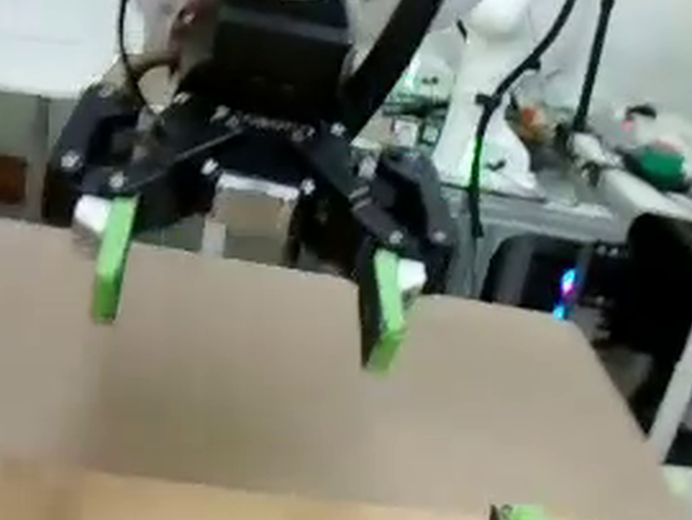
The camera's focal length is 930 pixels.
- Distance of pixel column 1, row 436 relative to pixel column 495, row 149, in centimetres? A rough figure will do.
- It comes to 141 centimetres.
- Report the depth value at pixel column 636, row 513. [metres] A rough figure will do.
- Depth: 0.62 metres.
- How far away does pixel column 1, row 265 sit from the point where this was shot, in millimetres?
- Looks like 752 millimetres.
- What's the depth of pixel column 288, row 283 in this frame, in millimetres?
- I'd say 846 millimetres.
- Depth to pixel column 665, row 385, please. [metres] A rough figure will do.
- Pixel column 665, row 385 sits about 2.11 metres away.
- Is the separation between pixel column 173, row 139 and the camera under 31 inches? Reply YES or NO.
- YES.
